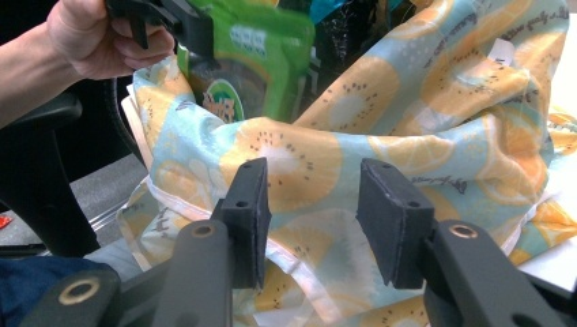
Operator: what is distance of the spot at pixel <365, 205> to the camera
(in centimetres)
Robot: 9.8 centimetres
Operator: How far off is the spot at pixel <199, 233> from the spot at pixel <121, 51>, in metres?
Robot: 0.233 metres
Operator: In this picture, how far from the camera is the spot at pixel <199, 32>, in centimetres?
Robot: 17.0 centimetres
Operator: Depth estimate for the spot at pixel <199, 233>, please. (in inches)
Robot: 2.6 inches
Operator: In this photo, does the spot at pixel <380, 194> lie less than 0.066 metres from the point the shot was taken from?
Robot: no
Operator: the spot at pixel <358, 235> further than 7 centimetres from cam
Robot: yes
